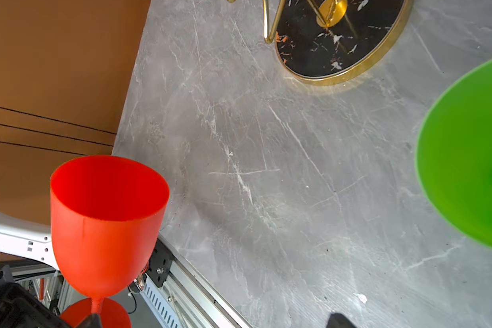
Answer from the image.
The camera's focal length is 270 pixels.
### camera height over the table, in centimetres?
33.1 cm

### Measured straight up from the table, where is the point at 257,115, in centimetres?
0.0 cm

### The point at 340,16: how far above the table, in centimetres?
2.0 cm

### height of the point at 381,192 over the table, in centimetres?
0.0 cm

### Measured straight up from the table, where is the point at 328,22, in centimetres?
2.1 cm

